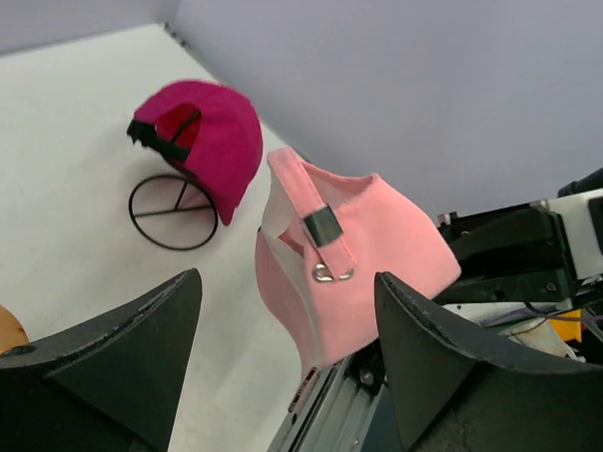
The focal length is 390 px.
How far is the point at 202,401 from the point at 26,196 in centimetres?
36.5

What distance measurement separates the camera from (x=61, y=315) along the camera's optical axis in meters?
0.477

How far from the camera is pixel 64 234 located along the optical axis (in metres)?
0.529

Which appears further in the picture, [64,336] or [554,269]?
[554,269]

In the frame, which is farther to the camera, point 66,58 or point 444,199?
point 444,199

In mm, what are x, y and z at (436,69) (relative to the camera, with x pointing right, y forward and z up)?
(250, 725, 289)

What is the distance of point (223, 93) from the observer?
46.5 centimetres

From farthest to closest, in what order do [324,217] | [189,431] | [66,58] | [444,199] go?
[444,199], [66,58], [189,431], [324,217]

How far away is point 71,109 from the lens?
634 mm

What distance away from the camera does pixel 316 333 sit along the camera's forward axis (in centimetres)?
24.7

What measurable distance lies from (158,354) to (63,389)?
41 millimetres

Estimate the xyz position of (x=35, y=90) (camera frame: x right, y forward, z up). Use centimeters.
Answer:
(-42.0, 61.7, 21.4)

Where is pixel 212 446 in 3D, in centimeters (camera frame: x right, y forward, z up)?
(-11.3, 49.0, -28.0)

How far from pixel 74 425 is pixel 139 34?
912mm

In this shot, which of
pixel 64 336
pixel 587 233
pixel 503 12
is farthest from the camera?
pixel 503 12

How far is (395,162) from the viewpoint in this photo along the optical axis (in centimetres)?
86.1

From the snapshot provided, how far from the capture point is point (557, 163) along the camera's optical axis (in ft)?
2.354

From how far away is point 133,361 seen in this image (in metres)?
0.089

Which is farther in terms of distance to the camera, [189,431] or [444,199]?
[444,199]

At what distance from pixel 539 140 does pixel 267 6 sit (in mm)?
590

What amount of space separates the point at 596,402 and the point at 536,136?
79.9 centimetres

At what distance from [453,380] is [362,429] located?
0.623 metres

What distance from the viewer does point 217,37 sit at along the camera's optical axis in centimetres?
88.9
